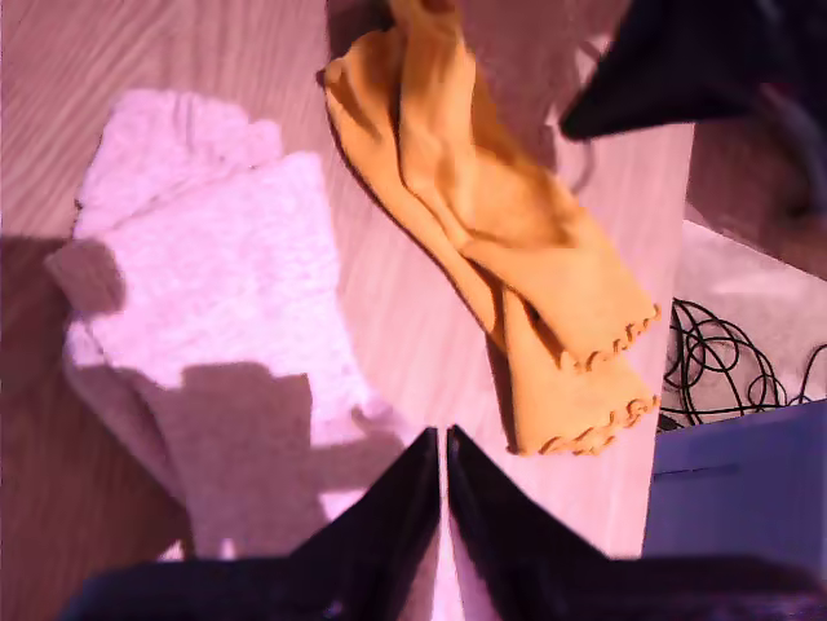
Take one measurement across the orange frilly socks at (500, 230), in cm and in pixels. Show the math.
Real size ~ 22.7 cm
Edges: (386, 30), (615, 433)
Size in the image = sqrt((615 - 386)**2 + (433 - 30)**2) = 464 px
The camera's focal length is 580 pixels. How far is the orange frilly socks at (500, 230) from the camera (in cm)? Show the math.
Depth = focal length * real size / size in the image = 580 * 22.7 / 464 = 28.4 cm
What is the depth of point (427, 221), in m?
0.271
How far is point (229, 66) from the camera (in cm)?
27.0
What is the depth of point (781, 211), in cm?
166.0
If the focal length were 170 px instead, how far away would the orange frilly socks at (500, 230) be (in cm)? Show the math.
Depth = focal length * real size / size in the image = 170 * 22.7 / 464 = 8.3 cm
